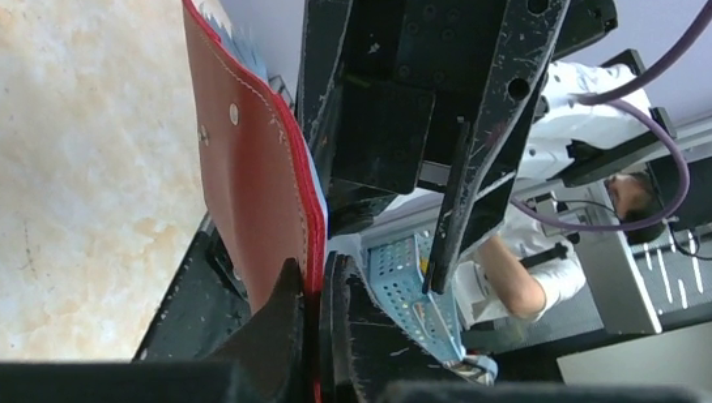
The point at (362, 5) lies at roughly 9.7 inches from the camera.
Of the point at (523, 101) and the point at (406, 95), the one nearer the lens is the point at (523, 101).
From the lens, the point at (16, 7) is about 13.7 inches away.
